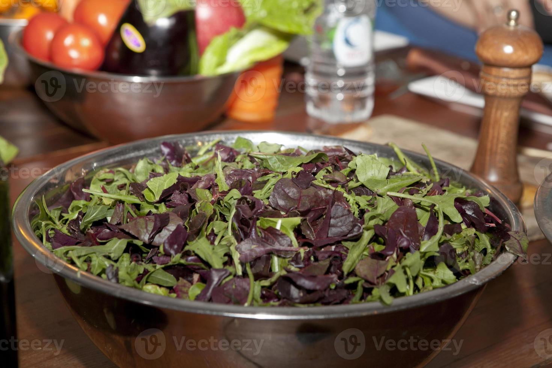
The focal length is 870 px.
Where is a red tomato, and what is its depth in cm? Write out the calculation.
Pixel: (77, 48)
Endpoints: (52, 39), (103, 57)
Size in the image = sqrt((103 - 52)^2 + (57 - 39)^2) = 54 px
Real size ≈ 6.4 cm
Depth = focal length * real size / size in the image = 870 * 6.4 / 54 = 103.1 cm
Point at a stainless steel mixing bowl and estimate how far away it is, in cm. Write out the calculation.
Pixel: (128, 100)
Endpoints: (36, 90), (223, 110)
Size in the image = sqrt((223 - 36)^2 + (110 - 90)^2) = 188 px
Real size ≈ 22.0 cm
Depth = focal length * real size / size in the image = 870 * 22.0 / 188 = 101.8 cm
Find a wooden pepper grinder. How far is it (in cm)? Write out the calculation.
Pixel: (504, 101)
Endpoints: (498, 189), (511, 10)
Size in the image = sqrt((511 - 498)^2 + (189 - 10)^2) = 179 px
Real size ≈ 18.6 cm
Depth = focal length * real size / size in the image = 870 * 18.6 / 179 = 90.4 cm
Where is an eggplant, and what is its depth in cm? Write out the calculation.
Pixel: (153, 45)
Endpoints: (106, 49), (196, 42)
Size in the image = sqrt((196 - 106)^2 + (49 - 42)^2) = 90 px
Real size ≈ 10.7 cm
Depth = focal length * real size / size in the image = 870 * 10.7 / 90 = 103.4 cm
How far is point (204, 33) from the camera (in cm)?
114.7
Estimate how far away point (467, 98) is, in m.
1.208
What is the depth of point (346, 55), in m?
1.159
